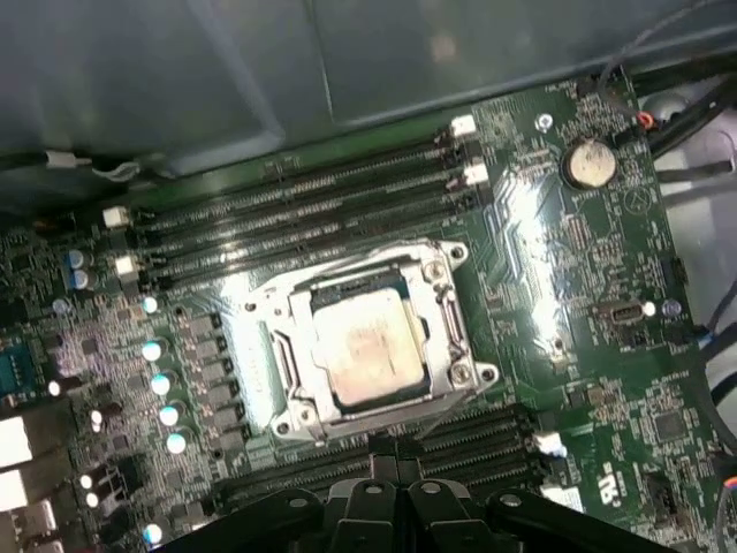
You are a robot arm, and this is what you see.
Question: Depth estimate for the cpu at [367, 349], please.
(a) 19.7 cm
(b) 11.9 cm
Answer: a

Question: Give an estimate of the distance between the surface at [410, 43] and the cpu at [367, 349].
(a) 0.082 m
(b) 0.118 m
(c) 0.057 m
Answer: b

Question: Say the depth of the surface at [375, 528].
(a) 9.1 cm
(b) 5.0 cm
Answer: a

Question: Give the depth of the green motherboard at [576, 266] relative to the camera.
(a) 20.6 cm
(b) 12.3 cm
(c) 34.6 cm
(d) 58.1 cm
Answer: a

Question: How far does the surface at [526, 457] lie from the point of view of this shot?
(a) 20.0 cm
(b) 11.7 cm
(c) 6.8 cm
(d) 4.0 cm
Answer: a

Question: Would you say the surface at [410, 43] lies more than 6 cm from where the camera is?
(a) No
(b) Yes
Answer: b

